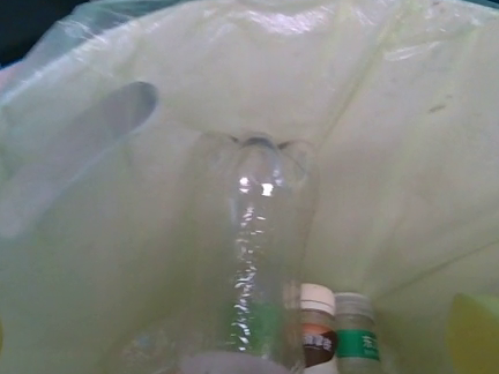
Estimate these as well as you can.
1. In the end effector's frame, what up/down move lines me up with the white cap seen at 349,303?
down 16.3 centimetres
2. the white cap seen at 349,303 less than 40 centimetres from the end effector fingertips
yes
